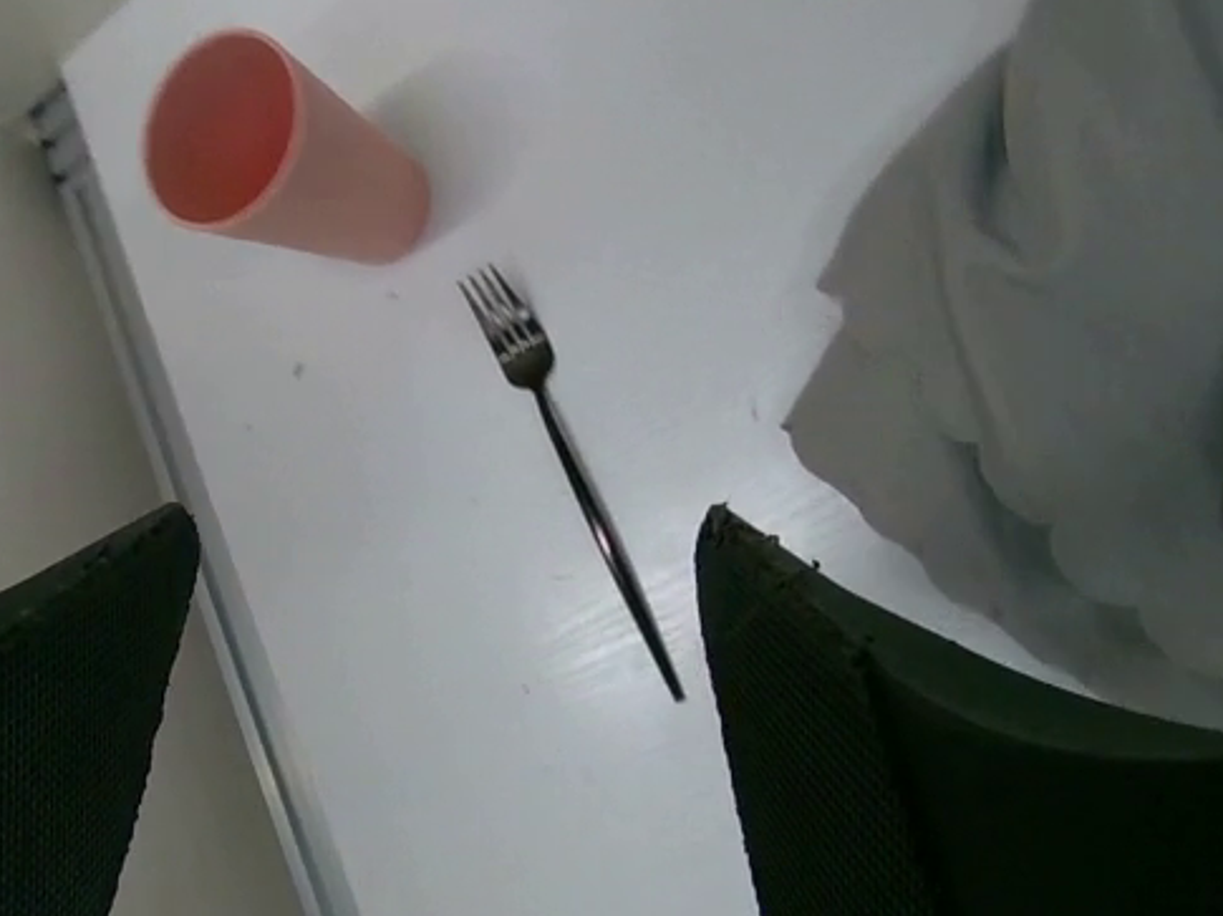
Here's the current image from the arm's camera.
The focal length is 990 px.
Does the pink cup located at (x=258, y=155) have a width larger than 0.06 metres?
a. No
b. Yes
b
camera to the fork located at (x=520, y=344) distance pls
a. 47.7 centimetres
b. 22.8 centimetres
a
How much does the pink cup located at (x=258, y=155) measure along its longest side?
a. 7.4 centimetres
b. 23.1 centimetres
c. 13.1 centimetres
c
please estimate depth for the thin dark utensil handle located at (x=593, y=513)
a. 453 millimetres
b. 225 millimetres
a
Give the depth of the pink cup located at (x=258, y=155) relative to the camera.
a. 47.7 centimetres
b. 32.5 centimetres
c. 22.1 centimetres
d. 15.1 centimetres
a
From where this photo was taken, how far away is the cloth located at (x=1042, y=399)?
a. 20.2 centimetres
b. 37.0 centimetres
b
